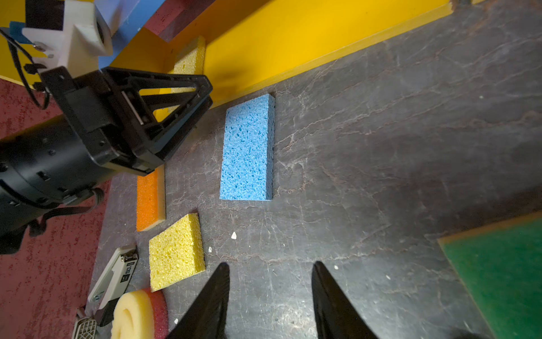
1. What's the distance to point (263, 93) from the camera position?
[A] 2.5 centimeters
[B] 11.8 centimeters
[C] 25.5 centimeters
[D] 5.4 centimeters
[C] 25.5 centimeters
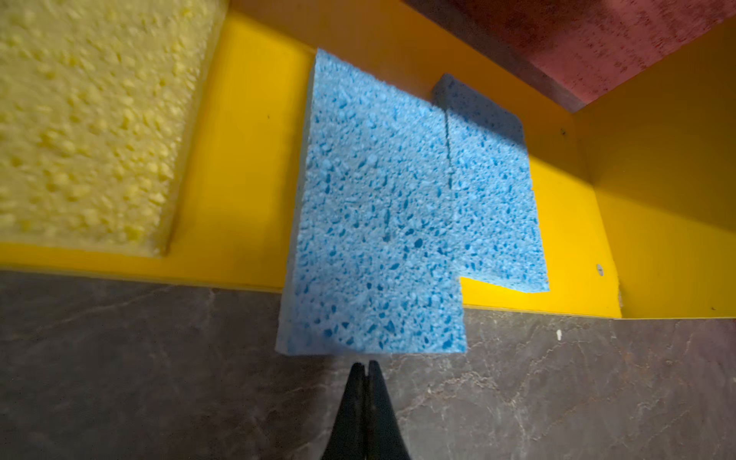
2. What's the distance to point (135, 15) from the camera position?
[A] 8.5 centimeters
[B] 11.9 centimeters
[A] 8.5 centimeters
